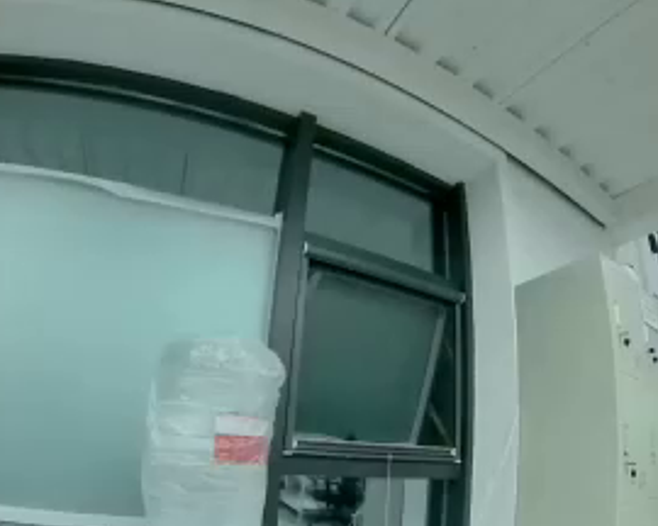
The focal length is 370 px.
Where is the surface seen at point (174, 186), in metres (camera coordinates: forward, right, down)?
(1.532, -0.638, -0.343)

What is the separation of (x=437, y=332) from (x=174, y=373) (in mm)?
1433

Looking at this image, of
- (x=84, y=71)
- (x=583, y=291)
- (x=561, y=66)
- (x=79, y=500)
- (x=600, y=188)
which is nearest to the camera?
(x=79, y=500)

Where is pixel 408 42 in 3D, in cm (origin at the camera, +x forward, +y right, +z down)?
(174.6, 36.8, -107.1)

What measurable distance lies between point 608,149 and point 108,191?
8.751 ft

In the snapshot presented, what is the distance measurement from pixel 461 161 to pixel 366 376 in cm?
124.9

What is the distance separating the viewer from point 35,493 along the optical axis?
2.671 feet

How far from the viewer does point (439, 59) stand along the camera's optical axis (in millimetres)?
1801

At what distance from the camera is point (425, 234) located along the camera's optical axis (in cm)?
209.0

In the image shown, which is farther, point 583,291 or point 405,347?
point 405,347

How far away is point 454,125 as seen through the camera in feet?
6.037

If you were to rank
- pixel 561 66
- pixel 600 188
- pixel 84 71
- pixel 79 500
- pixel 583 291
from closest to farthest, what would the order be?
1. pixel 79 500
2. pixel 583 291
3. pixel 84 71
4. pixel 561 66
5. pixel 600 188

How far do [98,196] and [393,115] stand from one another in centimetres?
130.9

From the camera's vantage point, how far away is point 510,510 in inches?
44.84

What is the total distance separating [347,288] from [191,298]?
67.5cm

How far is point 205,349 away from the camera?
26.28 inches

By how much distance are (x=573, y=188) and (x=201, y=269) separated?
2.244m

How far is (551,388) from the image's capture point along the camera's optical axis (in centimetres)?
122.5

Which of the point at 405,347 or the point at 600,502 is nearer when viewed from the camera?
the point at 600,502

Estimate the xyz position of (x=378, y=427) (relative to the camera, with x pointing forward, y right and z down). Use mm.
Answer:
(1503, 228, 716)

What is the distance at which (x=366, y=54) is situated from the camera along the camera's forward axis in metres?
1.670

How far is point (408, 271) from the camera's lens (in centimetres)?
167.5

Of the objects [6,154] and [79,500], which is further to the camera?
[6,154]
